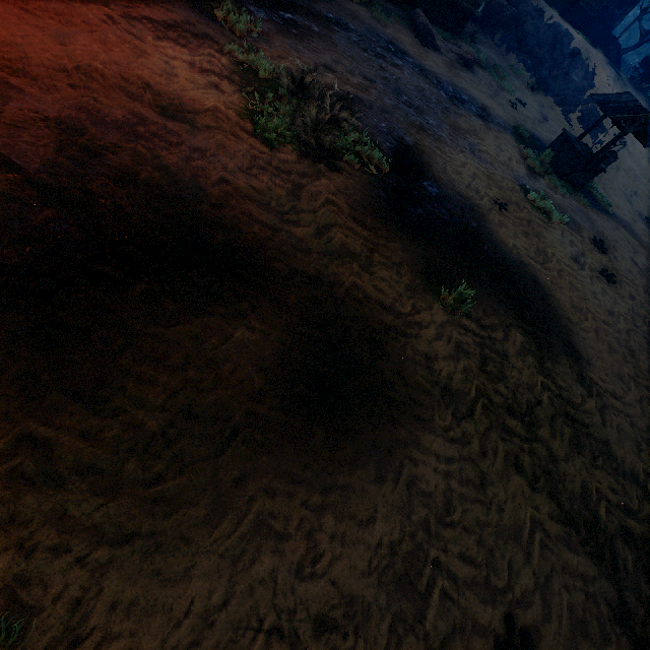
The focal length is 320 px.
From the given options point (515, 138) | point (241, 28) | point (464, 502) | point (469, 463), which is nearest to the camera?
point (464, 502)

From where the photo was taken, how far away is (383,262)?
14.3 feet

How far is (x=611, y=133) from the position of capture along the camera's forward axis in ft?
52.7

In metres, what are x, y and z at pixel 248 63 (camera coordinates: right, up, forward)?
(-1.24, 4.23, 5.25)

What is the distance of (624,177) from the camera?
48.9 ft

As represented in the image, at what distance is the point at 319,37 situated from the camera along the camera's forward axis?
743cm

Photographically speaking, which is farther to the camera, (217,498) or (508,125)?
(508,125)

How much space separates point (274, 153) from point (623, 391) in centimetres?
691

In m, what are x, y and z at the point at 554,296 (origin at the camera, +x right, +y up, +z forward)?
(4.35, 0.55, 6.18)

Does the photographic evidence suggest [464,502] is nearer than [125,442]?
No

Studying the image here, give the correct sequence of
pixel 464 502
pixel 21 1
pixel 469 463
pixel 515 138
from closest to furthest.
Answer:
pixel 464 502
pixel 469 463
pixel 21 1
pixel 515 138

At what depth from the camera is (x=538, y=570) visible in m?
3.11

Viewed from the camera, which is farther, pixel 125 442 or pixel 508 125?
pixel 508 125

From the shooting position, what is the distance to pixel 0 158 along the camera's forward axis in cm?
279

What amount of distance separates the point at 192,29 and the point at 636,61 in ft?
164

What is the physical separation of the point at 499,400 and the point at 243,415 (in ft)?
10.3

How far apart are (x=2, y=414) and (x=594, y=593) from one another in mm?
5357

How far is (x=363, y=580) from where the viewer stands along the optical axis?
7.91 ft

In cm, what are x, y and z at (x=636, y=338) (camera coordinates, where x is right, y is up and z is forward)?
(664, -29, 693)

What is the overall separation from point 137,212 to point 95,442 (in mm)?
2122

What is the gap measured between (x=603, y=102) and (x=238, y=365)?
1357 cm

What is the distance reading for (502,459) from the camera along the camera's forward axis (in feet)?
11.8

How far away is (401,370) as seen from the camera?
3.59 m
